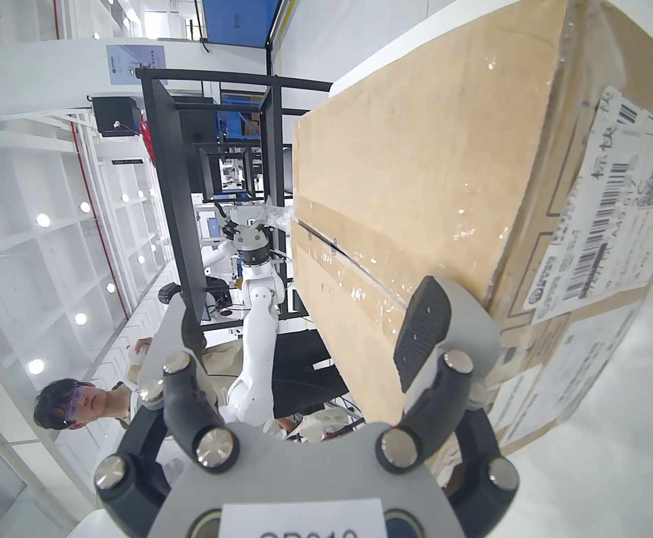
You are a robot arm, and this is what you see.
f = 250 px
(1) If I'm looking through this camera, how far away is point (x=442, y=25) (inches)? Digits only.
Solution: 9.8
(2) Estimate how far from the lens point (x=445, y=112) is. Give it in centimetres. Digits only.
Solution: 9.0
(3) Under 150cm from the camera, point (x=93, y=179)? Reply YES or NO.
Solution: NO
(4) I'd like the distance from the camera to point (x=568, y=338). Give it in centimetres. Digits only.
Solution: 11.6
